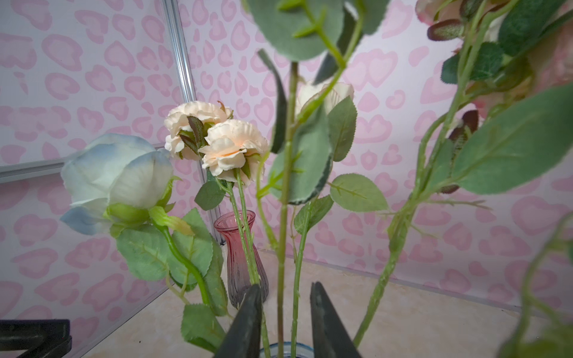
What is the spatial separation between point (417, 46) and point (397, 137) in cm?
17.6

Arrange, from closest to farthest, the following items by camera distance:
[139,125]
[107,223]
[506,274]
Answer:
1. [107,223]
2. [506,274]
3. [139,125]

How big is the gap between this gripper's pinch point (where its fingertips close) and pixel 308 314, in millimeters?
444

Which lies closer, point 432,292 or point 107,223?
point 107,223

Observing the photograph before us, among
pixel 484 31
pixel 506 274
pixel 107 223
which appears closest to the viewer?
pixel 484 31

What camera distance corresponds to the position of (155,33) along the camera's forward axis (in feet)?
2.11

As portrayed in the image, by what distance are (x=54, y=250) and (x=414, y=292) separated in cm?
85.5

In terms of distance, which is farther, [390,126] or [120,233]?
[390,126]

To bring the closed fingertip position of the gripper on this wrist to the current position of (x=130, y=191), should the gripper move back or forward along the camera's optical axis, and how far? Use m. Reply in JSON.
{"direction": "forward", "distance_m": 0.045}

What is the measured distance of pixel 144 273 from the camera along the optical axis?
0.544 feet

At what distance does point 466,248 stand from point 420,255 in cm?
9.4

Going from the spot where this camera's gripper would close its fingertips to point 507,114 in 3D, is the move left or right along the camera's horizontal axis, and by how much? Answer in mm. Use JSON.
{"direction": "right", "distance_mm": 104}

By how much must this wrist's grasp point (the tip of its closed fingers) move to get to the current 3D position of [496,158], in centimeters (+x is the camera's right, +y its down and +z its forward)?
(10.0, -6.0, -0.1)

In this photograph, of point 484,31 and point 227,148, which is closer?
point 484,31

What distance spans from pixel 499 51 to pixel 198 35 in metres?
0.79

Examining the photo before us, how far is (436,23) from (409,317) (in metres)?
0.49

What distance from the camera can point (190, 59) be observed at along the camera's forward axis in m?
0.71

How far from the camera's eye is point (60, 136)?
1.547 ft

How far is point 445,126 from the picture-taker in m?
0.13

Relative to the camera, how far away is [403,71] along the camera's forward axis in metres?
0.44

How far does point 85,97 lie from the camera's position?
1.665 feet

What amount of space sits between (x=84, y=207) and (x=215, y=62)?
65.7 cm

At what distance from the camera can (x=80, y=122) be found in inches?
19.71

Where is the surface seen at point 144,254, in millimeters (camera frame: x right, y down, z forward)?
(-116, 58, 166)

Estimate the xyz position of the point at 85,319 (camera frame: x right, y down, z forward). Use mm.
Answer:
(-512, 336, 513)

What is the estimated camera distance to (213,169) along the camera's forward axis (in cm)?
21.7

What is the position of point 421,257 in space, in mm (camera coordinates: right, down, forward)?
(346, 184, 506)
